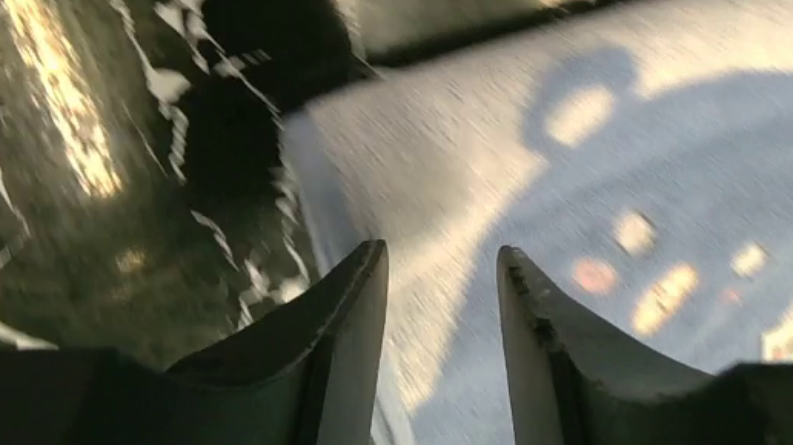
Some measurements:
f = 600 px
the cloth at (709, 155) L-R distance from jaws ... 8.9 cm to the right
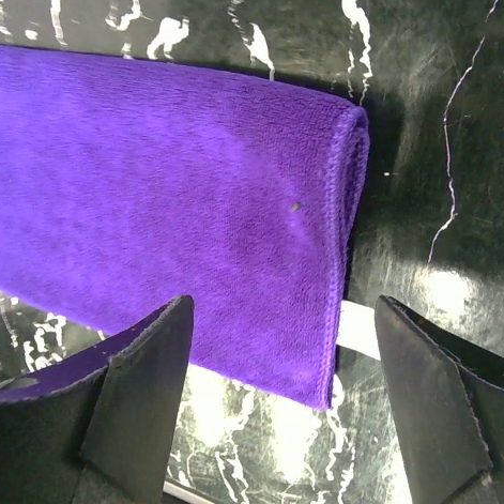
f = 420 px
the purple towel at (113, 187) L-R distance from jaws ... 7.8 cm to the left
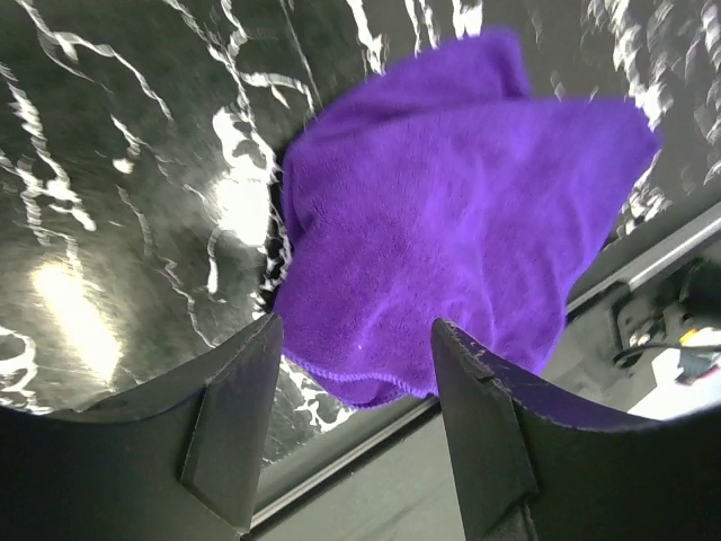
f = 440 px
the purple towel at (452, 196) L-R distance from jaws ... 5.7 cm to the right
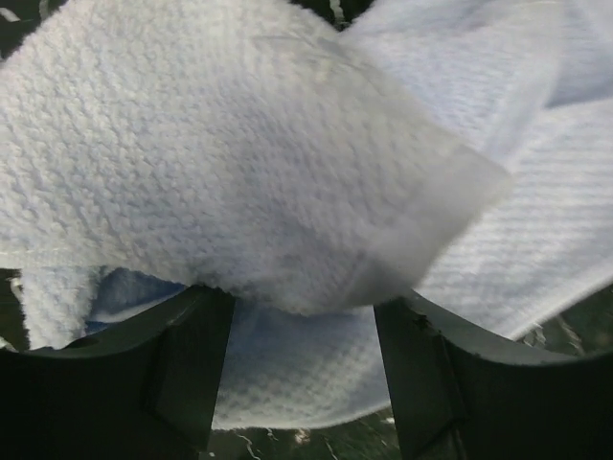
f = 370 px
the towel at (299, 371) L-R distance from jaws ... 0.1 cm to the left
